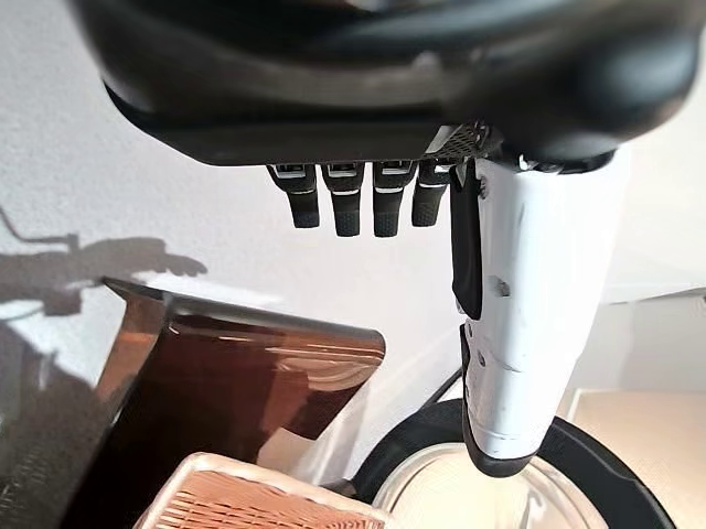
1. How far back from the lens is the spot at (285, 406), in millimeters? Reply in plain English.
The distance between the lens and the spot at (285, 406) is 400 mm.
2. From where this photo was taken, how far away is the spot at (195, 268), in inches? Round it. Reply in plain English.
The depth of the spot at (195, 268) is 25 in.
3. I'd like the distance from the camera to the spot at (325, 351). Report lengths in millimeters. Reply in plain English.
From where the picture was taken, the spot at (325, 351) is about 379 mm away.
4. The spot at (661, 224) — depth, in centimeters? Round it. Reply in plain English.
In camera coordinates, the spot at (661, 224) has a depth of 140 cm.
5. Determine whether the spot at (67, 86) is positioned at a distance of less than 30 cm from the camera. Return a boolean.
false
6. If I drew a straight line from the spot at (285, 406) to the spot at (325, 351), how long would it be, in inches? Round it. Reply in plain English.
The actual distance between the spot at (285, 406) and the spot at (325, 351) is close to 3 in.
